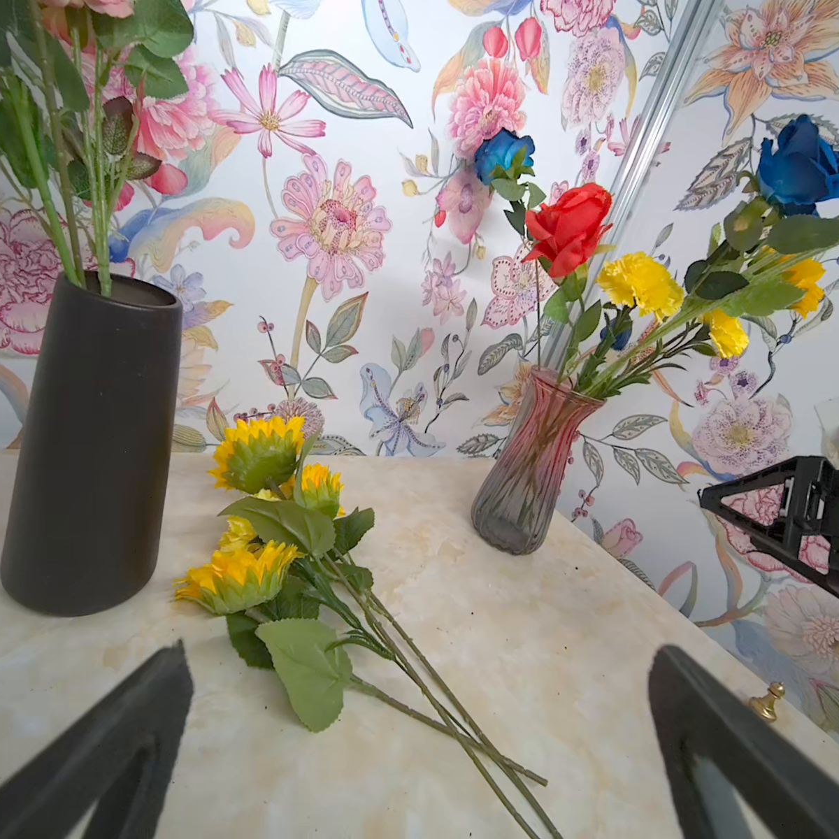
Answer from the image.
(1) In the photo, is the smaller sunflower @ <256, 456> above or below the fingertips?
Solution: above
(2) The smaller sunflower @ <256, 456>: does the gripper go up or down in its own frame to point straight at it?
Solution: down
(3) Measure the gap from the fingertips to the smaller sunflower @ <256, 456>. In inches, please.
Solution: 14.3 inches
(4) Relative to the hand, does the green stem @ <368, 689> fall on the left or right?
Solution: left
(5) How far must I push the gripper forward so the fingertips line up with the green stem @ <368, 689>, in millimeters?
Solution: 165 millimeters
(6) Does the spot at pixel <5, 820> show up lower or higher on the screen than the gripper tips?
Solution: lower
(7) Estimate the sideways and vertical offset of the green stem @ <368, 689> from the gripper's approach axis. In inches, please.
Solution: 1.5 inches left and 9.8 inches down
